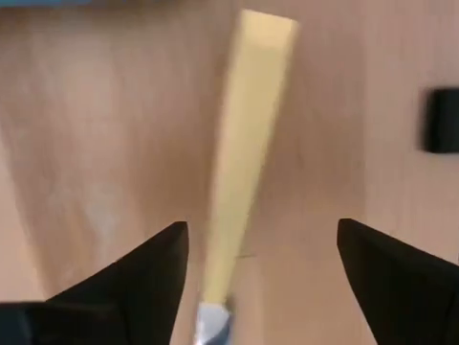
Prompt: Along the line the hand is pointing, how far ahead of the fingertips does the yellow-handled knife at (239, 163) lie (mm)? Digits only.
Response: 19

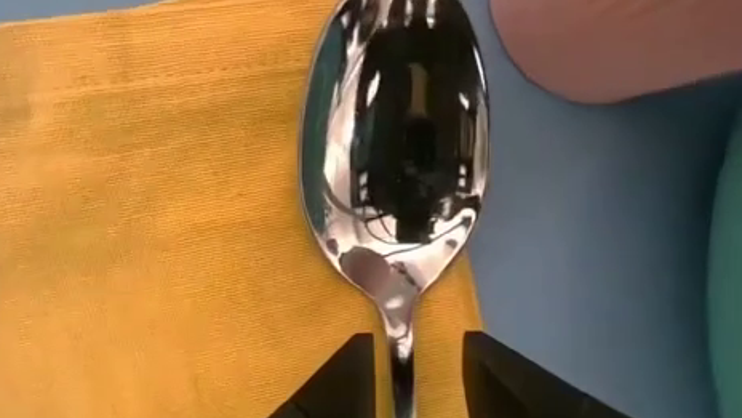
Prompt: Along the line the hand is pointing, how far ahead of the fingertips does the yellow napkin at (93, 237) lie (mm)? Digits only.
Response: 6

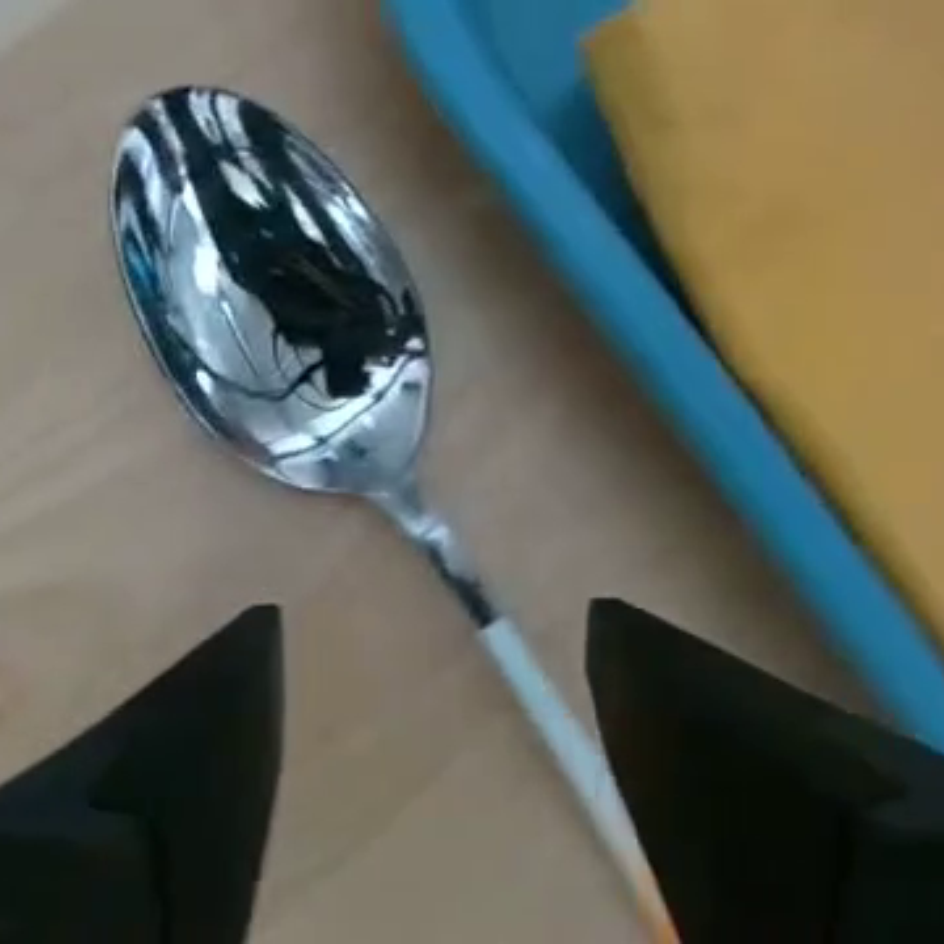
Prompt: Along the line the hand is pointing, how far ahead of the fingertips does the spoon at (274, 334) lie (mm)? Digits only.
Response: 42

